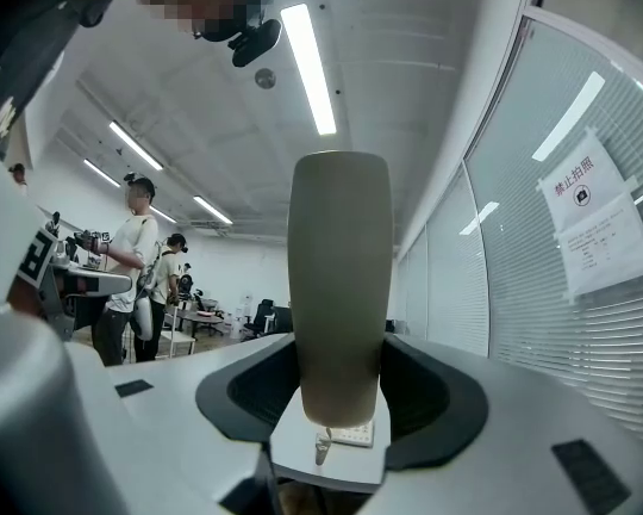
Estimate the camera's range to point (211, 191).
Around 452 centimeters.
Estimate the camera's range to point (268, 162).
Depth: 336 centimeters.
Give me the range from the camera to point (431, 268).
Around 183 centimeters.
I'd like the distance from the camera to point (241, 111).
227 centimeters or so.
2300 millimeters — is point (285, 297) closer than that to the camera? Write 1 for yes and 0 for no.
0
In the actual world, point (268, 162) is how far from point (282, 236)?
Somewhere around 223 centimeters.
